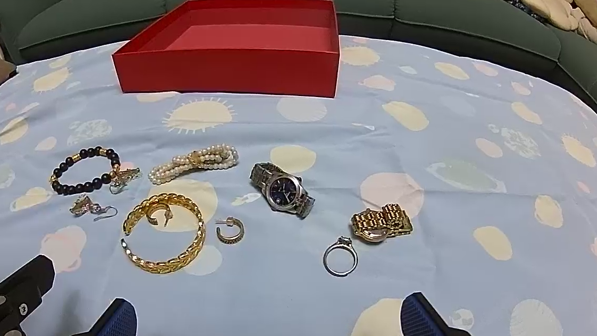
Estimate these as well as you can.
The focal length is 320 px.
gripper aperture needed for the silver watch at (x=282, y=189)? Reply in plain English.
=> roughly 26 millimetres
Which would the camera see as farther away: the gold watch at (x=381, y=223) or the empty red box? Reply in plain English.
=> The empty red box sits farther back.
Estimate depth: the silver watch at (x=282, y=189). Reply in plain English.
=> 212 millimetres.
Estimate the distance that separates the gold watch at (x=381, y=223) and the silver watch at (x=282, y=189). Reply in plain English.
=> Just about 67 millimetres.
